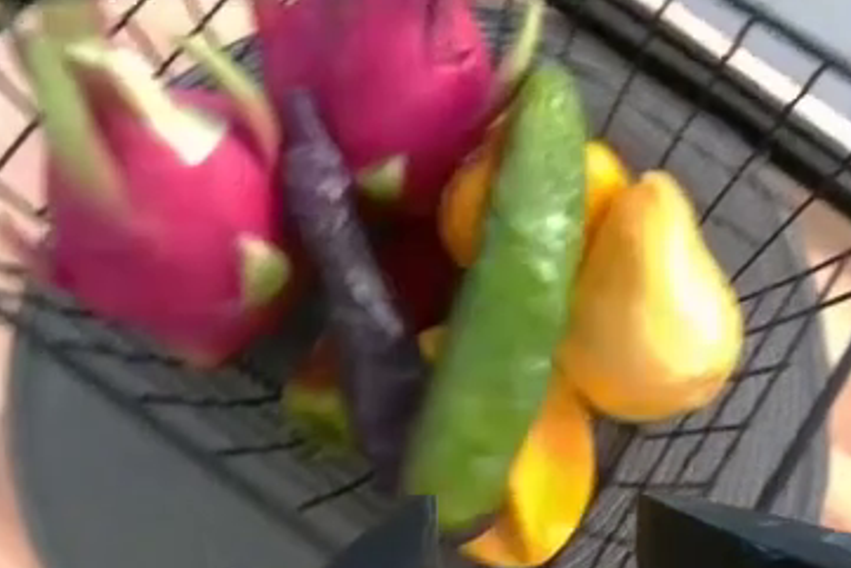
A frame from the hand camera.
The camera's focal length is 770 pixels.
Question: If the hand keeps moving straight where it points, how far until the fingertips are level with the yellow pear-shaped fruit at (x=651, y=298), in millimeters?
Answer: 177

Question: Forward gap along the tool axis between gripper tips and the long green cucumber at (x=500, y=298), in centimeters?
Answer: 15.4

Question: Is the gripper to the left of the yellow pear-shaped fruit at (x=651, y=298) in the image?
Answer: Yes

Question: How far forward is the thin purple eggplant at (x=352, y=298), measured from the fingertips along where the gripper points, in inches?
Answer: 6.1

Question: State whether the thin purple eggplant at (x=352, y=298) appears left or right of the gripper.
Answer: left

